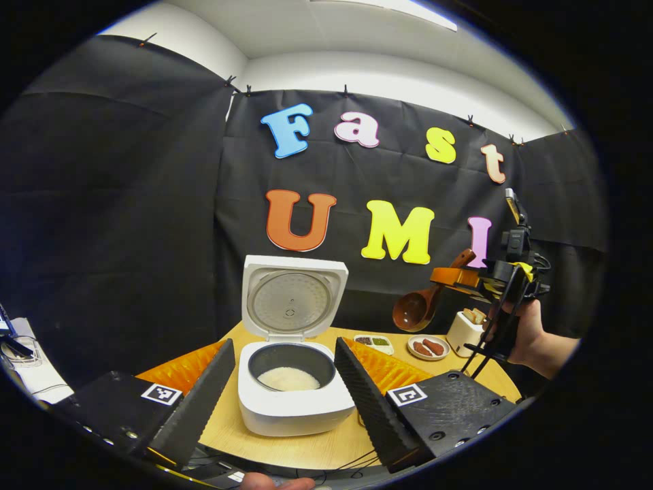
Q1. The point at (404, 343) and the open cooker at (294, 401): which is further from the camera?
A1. The point at (404, 343)

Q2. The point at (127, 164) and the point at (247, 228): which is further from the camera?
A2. The point at (247, 228)

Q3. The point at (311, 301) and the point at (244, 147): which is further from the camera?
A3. The point at (244, 147)

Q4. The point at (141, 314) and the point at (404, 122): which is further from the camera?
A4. The point at (404, 122)

